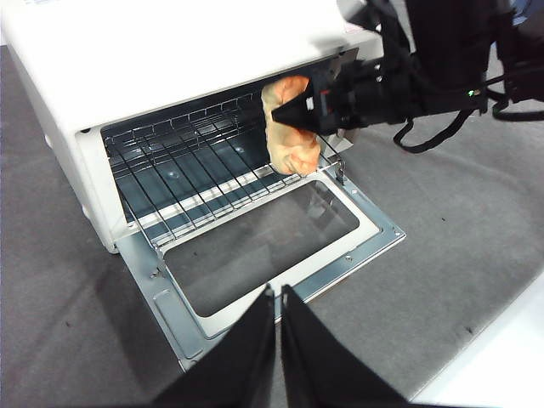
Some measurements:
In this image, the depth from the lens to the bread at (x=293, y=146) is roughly 41.1 centimetres.
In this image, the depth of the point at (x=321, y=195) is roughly 53.8 centimetres.
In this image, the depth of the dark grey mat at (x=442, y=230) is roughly 53.1 centimetres.
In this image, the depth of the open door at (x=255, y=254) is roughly 46.5 centimetres.
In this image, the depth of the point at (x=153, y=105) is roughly 30.2 centimetres.
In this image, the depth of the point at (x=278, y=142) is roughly 41.8 centimetres.
